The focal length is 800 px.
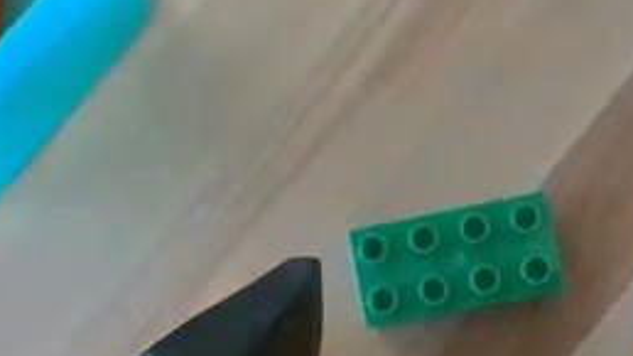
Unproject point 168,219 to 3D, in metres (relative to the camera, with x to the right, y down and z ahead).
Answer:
(-0.050, 0.014, 0.287)

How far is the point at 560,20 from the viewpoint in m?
0.27

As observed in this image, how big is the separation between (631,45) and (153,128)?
0.17 m

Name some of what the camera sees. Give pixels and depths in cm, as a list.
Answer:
- green block (455, 259): 24.3 cm

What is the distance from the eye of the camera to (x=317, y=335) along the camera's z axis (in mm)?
103

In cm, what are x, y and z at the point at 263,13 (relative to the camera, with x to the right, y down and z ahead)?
(-1.8, -5.9, 28.8)

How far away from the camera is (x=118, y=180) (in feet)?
0.96

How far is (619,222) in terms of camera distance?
0.25 meters

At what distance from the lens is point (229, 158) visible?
0.28 metres

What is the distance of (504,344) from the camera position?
258mm

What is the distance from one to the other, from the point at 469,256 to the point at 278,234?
7.0 cm

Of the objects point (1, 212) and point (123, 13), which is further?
point (1, 212)

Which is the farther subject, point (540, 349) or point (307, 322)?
point (540, 349)

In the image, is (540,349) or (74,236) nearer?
(540,349)

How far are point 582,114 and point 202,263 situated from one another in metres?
0.14

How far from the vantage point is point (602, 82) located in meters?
0.26

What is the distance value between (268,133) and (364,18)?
0.05 metres

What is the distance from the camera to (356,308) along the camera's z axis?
0.27 m
